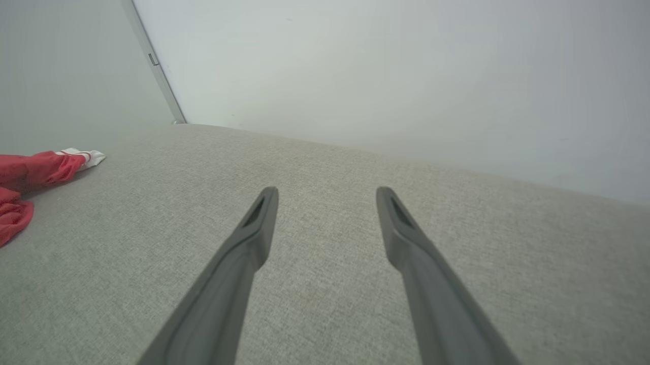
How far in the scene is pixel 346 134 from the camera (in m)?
0.563

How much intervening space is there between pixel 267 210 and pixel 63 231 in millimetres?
309

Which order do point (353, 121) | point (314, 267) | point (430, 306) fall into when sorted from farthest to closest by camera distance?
point (353, 121) → point (314, 267) → point (430, 306)

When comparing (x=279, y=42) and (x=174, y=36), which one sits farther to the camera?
(x=174, y=36)

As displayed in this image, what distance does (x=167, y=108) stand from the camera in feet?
2.771

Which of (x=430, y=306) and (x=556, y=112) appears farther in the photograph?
(x=556, y=112)

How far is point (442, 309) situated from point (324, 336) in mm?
107

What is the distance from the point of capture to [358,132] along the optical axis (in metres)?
0.543

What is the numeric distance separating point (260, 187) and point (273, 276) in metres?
0.120

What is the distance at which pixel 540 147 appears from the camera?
38.0cm

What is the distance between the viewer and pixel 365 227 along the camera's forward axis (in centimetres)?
21.0

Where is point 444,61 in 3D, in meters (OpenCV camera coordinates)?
(0.193, -0.189, 0.388)

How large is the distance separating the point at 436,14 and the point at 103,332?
20.38 inches

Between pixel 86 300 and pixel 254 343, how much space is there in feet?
0.479

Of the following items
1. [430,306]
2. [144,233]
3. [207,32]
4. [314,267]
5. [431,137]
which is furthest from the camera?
[207,32]

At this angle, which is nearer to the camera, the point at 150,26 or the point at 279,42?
the point at 279,42

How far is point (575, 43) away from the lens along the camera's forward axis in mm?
298

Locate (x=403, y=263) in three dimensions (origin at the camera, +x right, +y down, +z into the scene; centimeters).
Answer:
(2.5, 2.7, 7.7)

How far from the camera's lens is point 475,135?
1.388 ft

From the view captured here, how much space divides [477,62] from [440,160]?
179 mm

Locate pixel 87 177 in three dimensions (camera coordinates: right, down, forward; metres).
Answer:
(-0.353, -0.003, 0.356)

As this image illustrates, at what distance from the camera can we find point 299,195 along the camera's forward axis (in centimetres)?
25.6

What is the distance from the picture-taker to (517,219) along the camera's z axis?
8.06 inches
